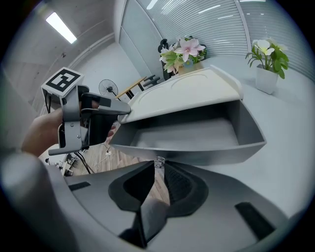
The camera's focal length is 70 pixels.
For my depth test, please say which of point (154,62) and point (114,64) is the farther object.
point (114,64)
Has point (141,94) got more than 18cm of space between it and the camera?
yes
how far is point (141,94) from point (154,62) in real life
roughly 182.0cm
